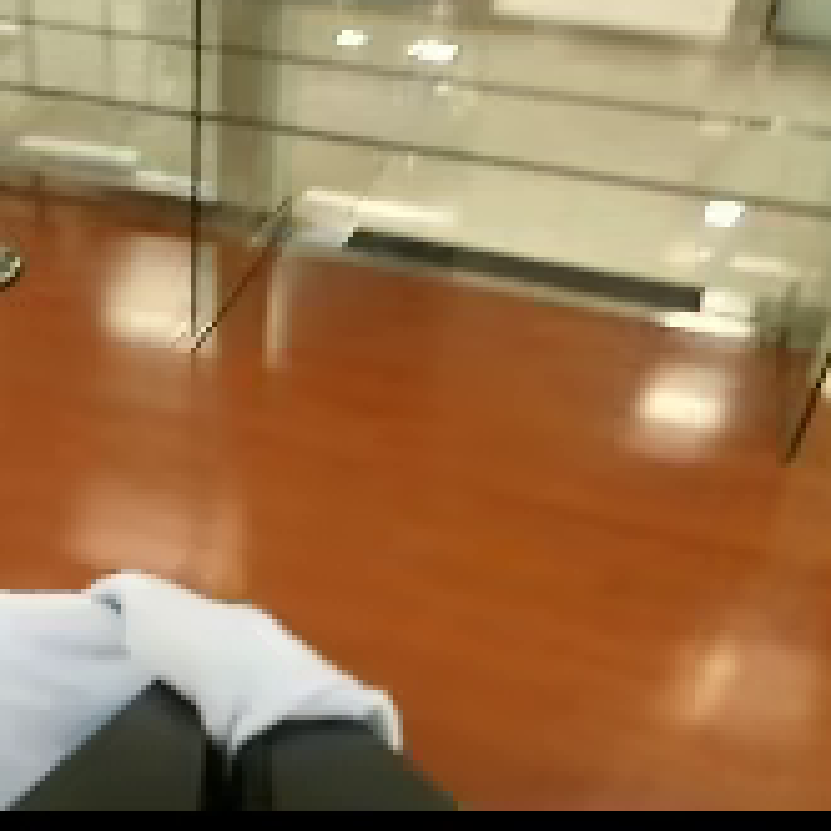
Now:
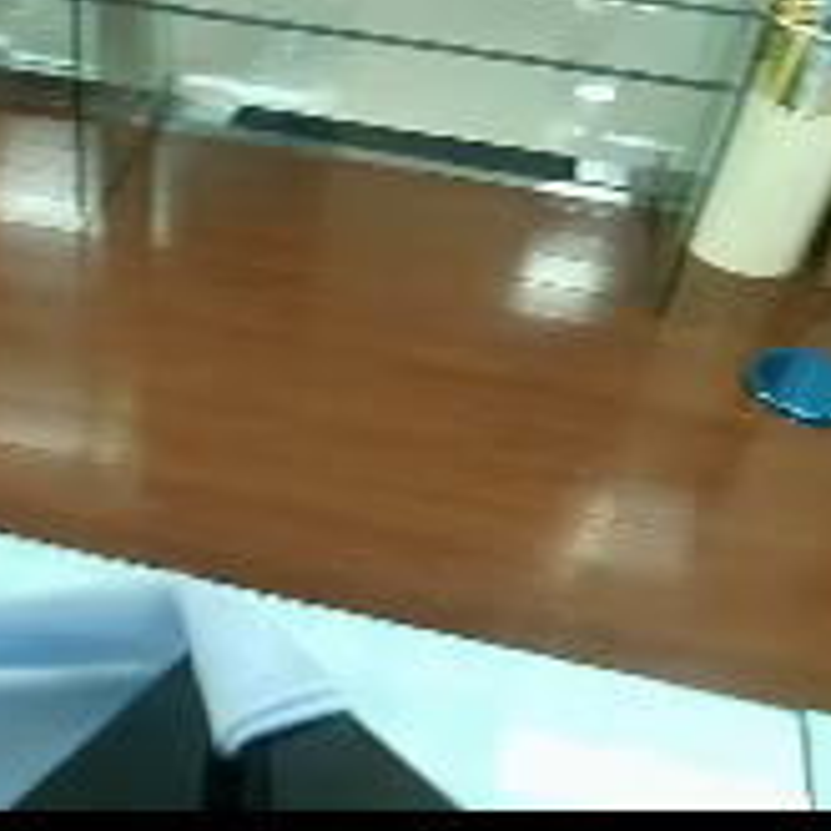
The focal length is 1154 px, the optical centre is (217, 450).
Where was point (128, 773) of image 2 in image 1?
on the gripper
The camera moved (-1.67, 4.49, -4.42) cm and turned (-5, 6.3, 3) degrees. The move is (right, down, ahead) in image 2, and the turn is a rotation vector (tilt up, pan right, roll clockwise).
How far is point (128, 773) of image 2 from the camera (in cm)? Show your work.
Match in image 1: it moves with the camera, so can't triangulate
Estimated depth ≈ 13.9 cm
